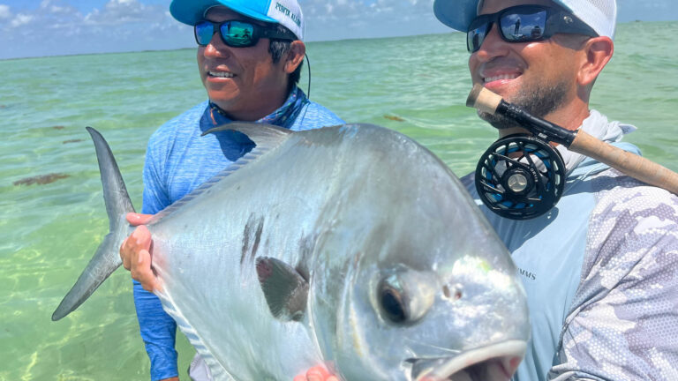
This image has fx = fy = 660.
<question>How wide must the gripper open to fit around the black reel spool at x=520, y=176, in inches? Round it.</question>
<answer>4 inches, roughly.</answer>
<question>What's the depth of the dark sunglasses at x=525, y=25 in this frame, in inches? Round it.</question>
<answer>About 32 inches.</answer>
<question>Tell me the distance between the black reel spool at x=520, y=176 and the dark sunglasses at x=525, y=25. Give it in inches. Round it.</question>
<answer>Approximately 8 inches.</answer>
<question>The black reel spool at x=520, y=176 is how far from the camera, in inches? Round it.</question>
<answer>That's 29 inches.</answer>
